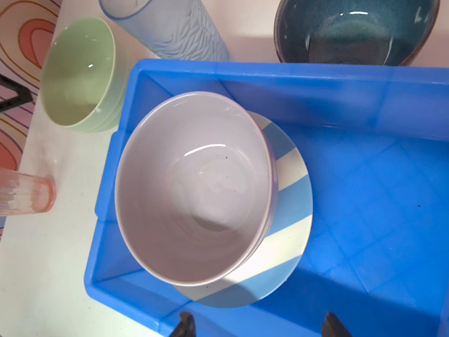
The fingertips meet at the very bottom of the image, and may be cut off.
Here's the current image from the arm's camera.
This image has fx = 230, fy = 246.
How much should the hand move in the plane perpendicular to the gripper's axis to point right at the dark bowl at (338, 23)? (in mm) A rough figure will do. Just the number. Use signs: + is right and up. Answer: 96, 129
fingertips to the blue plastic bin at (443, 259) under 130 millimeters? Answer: No.
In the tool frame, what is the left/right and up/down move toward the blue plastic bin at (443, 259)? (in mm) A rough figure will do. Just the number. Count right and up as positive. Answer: 180, -68
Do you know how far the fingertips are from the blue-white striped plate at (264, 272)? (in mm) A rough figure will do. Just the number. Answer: 149
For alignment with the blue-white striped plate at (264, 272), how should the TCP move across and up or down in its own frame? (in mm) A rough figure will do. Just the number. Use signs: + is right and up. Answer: 7, -90
